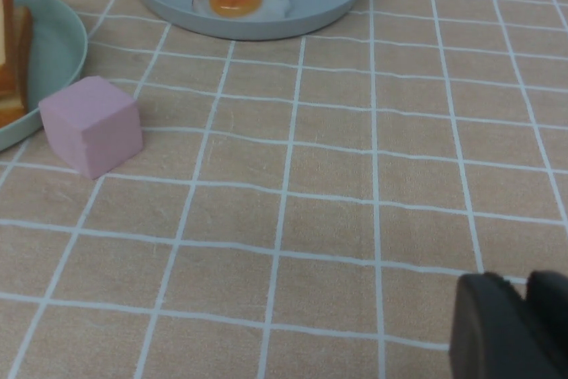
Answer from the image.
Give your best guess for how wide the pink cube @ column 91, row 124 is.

5.2 centimeters

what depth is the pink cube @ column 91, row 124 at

The camera is 29.7 centimeters from the pink cube @ column 91, row 124.

